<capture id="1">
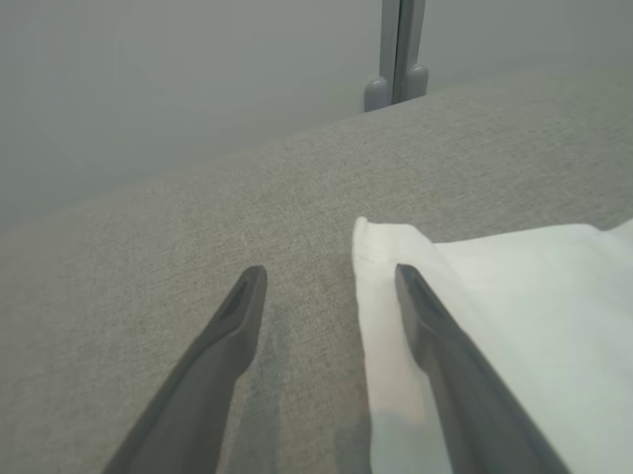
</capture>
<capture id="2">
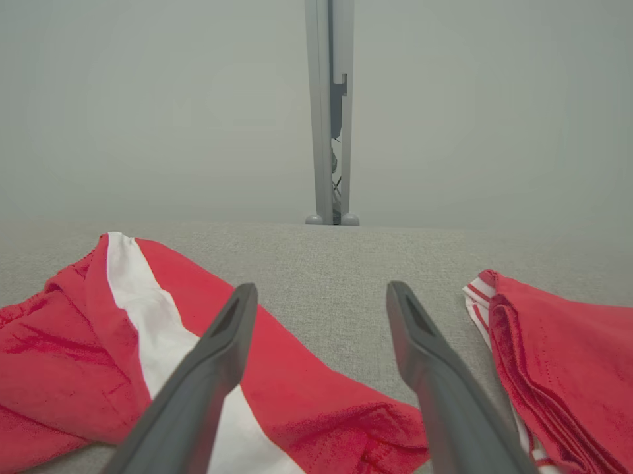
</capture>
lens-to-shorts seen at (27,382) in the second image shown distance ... 15.8 cm.
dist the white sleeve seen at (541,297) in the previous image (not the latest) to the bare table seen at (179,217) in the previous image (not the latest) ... 17.0 cm.
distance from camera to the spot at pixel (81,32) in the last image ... 57.3 cm.
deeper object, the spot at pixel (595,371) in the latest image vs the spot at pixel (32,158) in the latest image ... The spot at pixel (32,158) in the latest image.
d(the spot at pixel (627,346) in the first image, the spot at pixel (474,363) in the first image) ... 7.8 cm.
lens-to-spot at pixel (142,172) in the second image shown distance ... 69.3 cm.
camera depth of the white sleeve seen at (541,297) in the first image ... 11.2 cm.
